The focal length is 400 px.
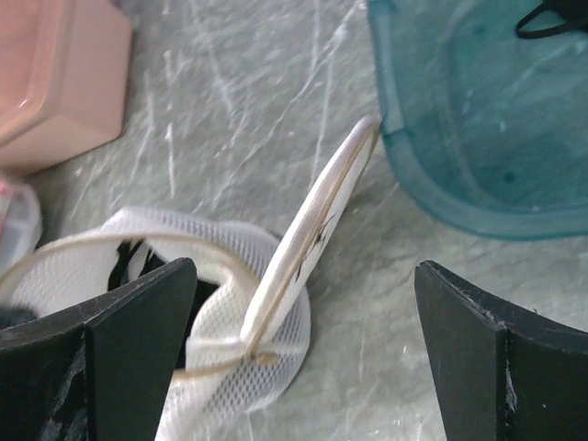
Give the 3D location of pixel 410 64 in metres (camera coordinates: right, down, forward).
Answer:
(0.100, -0.134, 0.335)

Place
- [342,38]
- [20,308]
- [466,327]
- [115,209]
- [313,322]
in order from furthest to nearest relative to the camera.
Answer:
[115,209], [342,38], [313,322], [20,308], [466,327]

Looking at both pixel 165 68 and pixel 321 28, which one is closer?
pixel 321 28

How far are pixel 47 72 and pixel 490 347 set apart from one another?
0.51 m

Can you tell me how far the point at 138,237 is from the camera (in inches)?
11.42

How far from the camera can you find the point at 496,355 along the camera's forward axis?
78 millimetres

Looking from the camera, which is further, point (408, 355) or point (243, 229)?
point (243, 229)

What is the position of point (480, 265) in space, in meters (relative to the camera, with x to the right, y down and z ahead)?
(0.131, 0.032, 0.271)

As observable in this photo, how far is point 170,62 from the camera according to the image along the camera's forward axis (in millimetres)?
517

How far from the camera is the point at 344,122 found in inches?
14.09

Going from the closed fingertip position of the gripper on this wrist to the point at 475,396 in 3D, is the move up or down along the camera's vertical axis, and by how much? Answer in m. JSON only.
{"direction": "down", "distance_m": 0.023}

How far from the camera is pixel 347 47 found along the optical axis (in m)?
0.37

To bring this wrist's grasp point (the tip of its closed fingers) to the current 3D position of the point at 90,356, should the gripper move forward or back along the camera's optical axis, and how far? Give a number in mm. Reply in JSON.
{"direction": "back", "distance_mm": 65}

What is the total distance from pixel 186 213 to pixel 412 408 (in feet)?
0.96

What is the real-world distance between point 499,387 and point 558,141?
0.25 m

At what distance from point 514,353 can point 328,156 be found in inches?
11.79

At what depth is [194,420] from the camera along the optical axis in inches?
9.77

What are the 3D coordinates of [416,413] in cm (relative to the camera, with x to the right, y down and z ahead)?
(8.6, 13.5, 27.3)

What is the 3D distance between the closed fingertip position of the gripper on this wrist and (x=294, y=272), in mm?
71

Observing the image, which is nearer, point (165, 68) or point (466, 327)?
point (466, 327)

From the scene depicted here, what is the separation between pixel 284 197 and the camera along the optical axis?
375 millimetres

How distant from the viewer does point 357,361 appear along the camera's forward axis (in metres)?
0.30

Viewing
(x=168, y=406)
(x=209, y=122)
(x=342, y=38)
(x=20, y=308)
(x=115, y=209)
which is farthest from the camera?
(x=115, y=209)

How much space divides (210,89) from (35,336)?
0.42 meters

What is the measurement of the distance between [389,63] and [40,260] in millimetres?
267

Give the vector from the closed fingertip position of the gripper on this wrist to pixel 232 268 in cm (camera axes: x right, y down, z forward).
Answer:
(-4.5, 1.4, 12.2)

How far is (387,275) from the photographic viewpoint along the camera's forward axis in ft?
1.00
